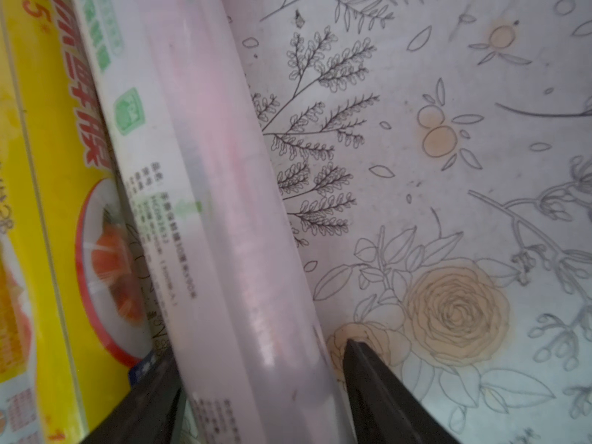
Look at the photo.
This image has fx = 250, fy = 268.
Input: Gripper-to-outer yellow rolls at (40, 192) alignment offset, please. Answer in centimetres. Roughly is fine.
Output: left: 8 and up: 6
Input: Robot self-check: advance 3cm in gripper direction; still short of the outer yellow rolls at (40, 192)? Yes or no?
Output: no
